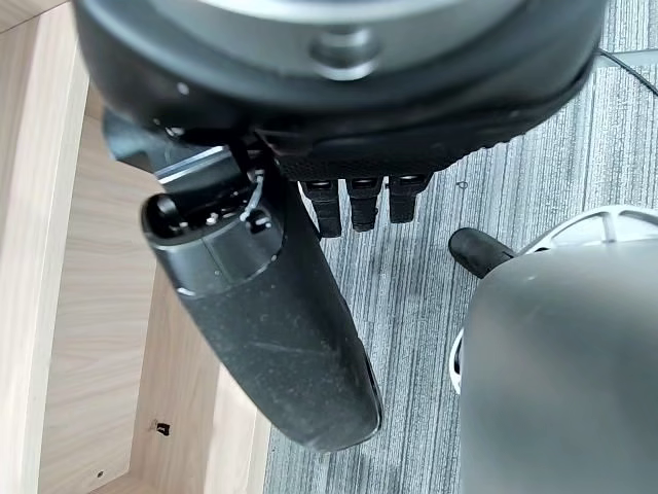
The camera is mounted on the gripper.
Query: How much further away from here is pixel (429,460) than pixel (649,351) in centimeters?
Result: About 47cm
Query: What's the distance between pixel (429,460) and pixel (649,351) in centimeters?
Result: About 59cm
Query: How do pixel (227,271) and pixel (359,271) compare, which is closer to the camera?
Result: Pixel (227,271)
